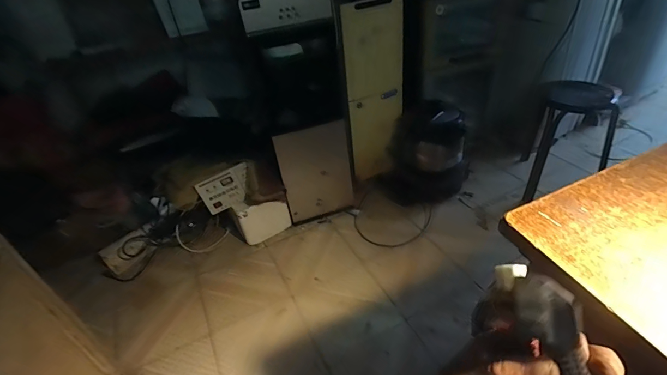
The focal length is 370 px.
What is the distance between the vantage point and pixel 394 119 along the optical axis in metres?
1.743

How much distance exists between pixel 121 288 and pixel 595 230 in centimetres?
161.8

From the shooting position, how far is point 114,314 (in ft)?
4.576

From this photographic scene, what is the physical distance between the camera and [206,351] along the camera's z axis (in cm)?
121.9

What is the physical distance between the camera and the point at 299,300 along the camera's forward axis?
131.9 centimetres

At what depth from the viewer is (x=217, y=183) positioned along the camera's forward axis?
1433 mm

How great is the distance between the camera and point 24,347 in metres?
0.742

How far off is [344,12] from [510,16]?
2.600 ft

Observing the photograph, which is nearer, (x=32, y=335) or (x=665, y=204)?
(x=665, y=204)

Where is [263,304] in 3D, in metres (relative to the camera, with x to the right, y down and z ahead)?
(-0.255, 0.431, 1.352)

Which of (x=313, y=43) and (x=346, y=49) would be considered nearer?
(x=313, y=43)

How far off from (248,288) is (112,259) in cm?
59.0

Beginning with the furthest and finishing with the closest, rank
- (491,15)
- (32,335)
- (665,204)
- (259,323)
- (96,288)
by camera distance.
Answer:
(491,15) > (96,288) > (259,323) > (32,335) > (665,204)

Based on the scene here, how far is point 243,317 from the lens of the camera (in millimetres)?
1320

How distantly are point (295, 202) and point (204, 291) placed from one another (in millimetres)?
499

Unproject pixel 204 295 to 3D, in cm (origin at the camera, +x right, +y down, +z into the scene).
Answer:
(-48.2, 40.5, 139.3)

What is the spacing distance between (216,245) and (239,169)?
416mm

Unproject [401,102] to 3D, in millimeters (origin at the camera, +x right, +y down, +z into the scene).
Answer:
(317, -395, 1714)

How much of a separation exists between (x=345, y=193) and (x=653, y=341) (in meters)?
1.357

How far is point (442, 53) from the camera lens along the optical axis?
1.642 m

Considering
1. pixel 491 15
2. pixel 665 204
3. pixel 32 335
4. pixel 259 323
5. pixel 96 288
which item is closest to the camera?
pixel 665 204

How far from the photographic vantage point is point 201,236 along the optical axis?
1.716 m

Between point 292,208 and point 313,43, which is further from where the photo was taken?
point 292,208
